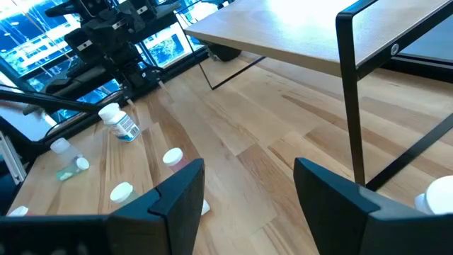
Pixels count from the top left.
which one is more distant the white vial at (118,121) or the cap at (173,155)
the white vial
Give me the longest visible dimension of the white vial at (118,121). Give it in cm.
about 9.2 centimeters
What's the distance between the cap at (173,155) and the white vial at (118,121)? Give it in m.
about 0.238 meters
